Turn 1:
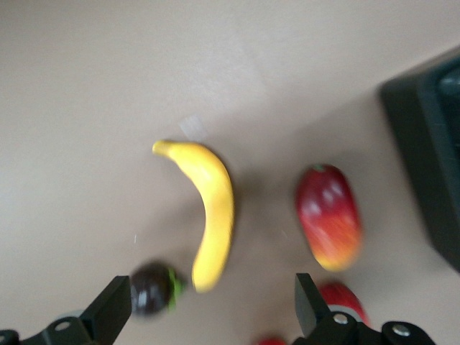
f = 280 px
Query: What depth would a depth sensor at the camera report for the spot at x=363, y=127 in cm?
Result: 31.4 centimetres
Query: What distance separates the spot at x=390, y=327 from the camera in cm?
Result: 9.8 centimetres
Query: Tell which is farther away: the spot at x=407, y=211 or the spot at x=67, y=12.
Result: The spot at x=407, y=211
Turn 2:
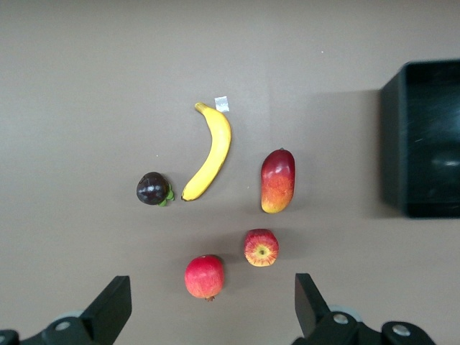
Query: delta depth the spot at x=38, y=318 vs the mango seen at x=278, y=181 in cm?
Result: 10.1 centimetres
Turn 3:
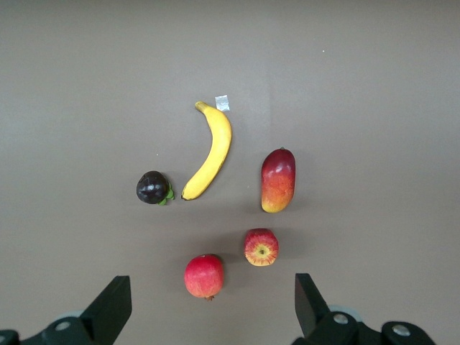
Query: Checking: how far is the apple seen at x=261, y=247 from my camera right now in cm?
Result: 50.7 centimetres
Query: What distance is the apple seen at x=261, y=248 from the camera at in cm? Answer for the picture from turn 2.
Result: 50.8 centimetres
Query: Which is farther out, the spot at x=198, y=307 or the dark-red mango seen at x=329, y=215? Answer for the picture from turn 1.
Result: The spot at x=198, y=307
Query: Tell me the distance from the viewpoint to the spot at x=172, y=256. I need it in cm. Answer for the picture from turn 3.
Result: 57.5 centimetres
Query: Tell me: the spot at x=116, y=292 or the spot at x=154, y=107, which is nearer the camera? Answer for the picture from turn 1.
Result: The spot at x=116, y=292
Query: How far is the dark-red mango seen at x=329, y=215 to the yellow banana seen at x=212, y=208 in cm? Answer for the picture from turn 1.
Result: 12.6 centimetres
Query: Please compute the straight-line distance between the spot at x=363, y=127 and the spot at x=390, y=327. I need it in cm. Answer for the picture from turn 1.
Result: 25.9 centimetres
